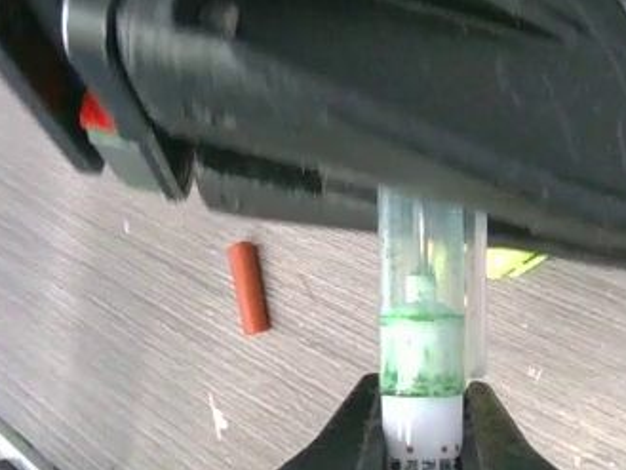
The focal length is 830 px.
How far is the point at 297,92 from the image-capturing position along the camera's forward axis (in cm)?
8.7

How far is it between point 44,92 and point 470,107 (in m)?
0.05

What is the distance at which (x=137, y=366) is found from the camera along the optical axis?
1.508 ft

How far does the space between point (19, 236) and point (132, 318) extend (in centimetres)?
12.8

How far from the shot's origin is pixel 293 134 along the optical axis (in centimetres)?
9.0

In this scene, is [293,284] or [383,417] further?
[293,284]

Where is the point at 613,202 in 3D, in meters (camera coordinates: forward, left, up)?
(0.099, -0.038, 0.004)

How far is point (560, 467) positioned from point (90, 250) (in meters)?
0.31

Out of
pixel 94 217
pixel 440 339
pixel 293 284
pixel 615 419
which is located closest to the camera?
pixel 440 339

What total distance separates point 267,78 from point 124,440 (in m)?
0.42

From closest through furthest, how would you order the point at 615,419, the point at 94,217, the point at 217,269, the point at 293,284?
the point at 615,419, the point at 293,284, the point at 217,269, the point at 94,217

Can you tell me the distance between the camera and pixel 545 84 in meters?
0.10

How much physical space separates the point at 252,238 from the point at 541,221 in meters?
0.30

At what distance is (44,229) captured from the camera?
0.53 metres

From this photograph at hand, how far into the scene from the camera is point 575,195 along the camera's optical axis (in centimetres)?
9.8

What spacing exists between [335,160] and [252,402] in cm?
31.3

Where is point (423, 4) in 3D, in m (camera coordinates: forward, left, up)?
(0.101, -0.014, 0.028)

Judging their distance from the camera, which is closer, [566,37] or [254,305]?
[566,37]

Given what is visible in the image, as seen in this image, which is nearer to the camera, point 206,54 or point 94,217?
point 206,54

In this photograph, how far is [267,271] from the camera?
0.38 m

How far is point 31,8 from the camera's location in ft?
0.32

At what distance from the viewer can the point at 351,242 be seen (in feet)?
1.14

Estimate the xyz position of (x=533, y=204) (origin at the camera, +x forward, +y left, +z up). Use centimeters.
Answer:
(9.7, -2.7, 0.4)
